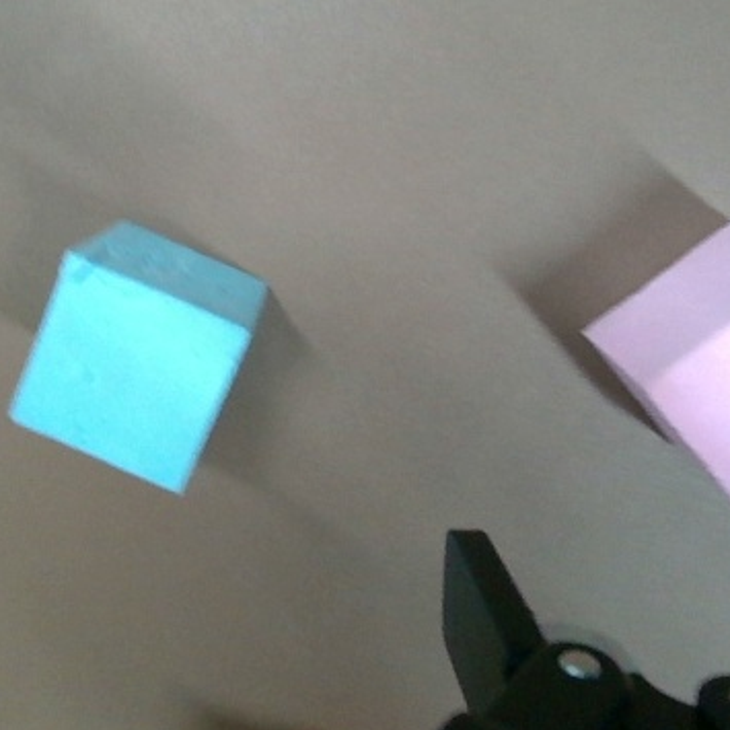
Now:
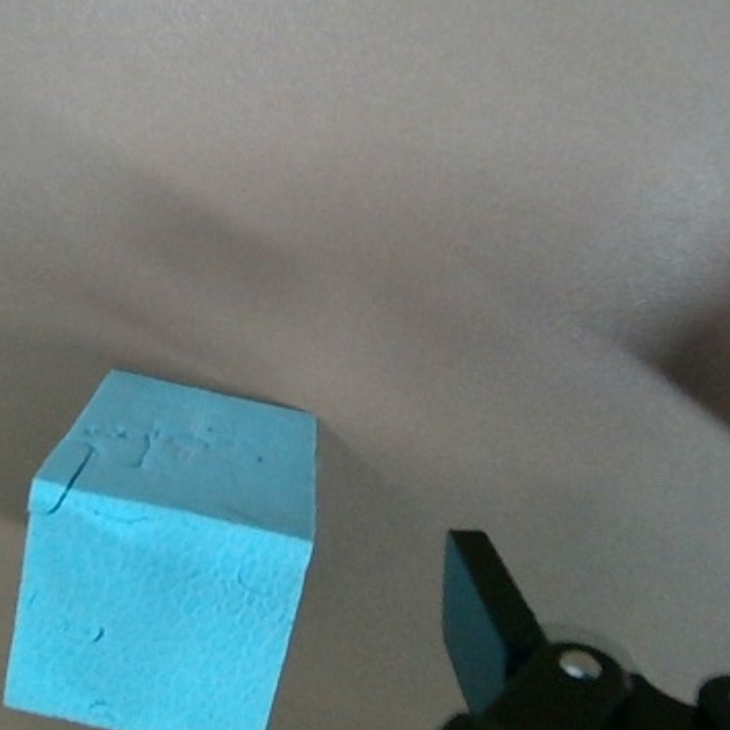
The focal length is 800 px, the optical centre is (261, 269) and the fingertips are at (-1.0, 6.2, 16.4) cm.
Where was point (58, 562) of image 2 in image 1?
[70, 315]
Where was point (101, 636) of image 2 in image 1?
[91, 378]
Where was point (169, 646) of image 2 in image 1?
[136, 392]
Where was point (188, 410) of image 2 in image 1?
[175, 254]
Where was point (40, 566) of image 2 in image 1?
[56, 316]
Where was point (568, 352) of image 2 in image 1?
[455, 268]
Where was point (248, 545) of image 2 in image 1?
[205, 326]
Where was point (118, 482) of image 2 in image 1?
[123, 269]
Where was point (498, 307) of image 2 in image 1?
[409, 225]
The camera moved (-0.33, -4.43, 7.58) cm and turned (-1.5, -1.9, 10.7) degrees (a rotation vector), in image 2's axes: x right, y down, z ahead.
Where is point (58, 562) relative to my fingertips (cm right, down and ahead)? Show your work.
Same point in image 1: (70, 315)
Lens distortion: small
Without the rotation = (70, 315) rotated by (1.5, 1.9, -10.7) degrees = (108, 326)
Parallax in y = 326 - 562 = -236 px
Pixels from centre = 326 - 269 = 57 px
Depth = (focal length × move down - pixels from centre × move ahead) / parallax = (800 × (-4.43) - 57 × 7.58) / (-236) = (-3544 - 432.06) / (-236) = -3976.06 / (-236) = 16.8 cm
Right of the camera = (x - centre x) × depth / focal length = (58 - 261) × 16.8 / 800 = -4.3 cm
Down from the camera = (y - centre y) × depth / focal length = (562 - 269) × 16.8 / 800 = 6.2 cm
Offset = (right, down, depth) - fingertips = (-4.3, 6.2, 16.8) - (-1.0, 6.2, 16.4) = (-3.3, 0.0, 0.4) cm
Between the fingers? maybe
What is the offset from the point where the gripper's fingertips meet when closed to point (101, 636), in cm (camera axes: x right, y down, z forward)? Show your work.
Same point in image 1: (91, 378)
Lens distortion: small
Without the rotation = (91, 378) rotated by (1.5, 1.9, -10.7) degrees = (140, 383)
Parallax in y = 383 - 636 = -253 px
Pixels from centre = 383 - 269 = 114 px
Depth = (focal length × move down - pixels from centre × move ahead) / parallax = (800 × (-4.43) - 114 × 7.58) / (-253) = (-3544 - 864.12) / (-253) = -4408.12 / (-253) = 17.4 cm
Right of the camera = (x - centre x) × depth / focal length = (101 - 261) × 17.4 / 800 = -3.5 cm
Down from the camera = (y - centre y) × depth / focal length = (636 - 269) × 17.4 / 800 = 8.0 cm
Offset = (right, down, depth) - fingertips = (-3.5, 8.0, 17.4) - (-1.0, 6.2, 16.4) = (-2.5, 1.8, 1.0) cm
Between the fingers? no
